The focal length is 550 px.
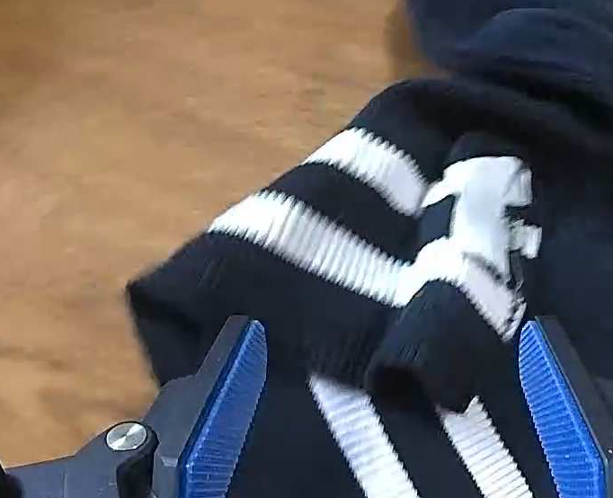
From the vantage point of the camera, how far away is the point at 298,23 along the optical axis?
0.825 ft

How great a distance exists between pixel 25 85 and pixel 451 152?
0.611 feet

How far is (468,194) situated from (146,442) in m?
0.15

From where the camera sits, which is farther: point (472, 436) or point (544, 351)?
point (472, 436)

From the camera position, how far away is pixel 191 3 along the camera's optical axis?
24.7 centimetres

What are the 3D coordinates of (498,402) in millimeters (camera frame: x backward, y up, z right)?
(-181, -56, 66)

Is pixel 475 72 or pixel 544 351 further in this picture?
pixel 475 72

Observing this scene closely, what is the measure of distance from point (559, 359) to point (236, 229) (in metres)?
0.11

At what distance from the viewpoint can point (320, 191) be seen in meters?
0.19

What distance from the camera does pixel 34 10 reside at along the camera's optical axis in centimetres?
23.1

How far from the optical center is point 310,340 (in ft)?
0.59

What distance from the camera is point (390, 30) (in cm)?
26.0

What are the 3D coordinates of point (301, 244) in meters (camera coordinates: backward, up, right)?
(-0.181, 0.001, -0.002)

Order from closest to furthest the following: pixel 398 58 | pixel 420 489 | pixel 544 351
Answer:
pixel 544 351 < pixel 420 489 < pixel 398 58

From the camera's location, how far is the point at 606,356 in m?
0.20

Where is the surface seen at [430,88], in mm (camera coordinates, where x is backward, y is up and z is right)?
(-207, 63, 49)

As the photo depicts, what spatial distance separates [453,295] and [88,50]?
18.8cm

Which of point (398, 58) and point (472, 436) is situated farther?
point (398, 58)

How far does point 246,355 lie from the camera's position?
104 mm

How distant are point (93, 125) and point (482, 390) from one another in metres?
0.18

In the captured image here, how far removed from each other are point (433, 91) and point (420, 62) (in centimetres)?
5.3

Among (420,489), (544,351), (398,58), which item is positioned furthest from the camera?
(398,58)

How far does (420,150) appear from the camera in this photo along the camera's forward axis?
20.6 cm
